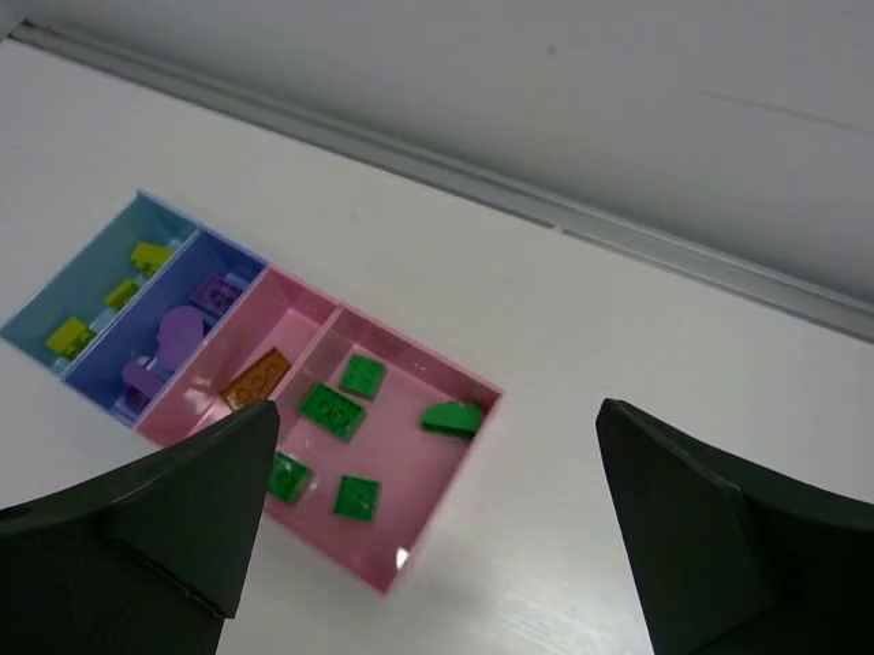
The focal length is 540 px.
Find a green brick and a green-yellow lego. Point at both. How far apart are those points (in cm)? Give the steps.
Green brick: pixel (362, 378), depth ≈ 46.3 cm
Green-yellow lego: pixel (74, 335), depth ≈ 46.1 cm
Offset across the image ≈ 25.3 cm
Depth offset = 46.3 - 46.1 = 0.2 cm
Total distance = √(offset across the image² + depth offset²) = √(25.3² + 0.2²) = 25.3 cm
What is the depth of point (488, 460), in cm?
45.7
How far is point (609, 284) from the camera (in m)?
0.529
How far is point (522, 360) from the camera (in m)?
0.495
